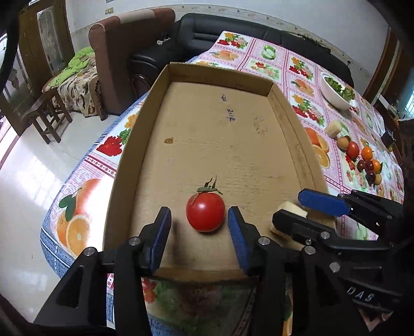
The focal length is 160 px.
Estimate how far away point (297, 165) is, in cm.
18.3
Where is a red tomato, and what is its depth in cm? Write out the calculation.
Position in the image: (206, 212)
Edges: (186, 213), (223, 201)
Apparent size = √((223 - 186)² + (213 - 201)²) = 39 px
Real size ≈ 3.1 cm
Depth = focal length × real size / apparent size = 160 × 3.1 / 39 = 12.7 cm
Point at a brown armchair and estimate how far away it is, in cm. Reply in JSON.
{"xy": [124, 52], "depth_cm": 88.2}
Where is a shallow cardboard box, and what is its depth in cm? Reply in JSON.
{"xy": [284, 109], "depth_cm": 21.8}
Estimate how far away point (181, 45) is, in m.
1.137
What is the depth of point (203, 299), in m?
0.101
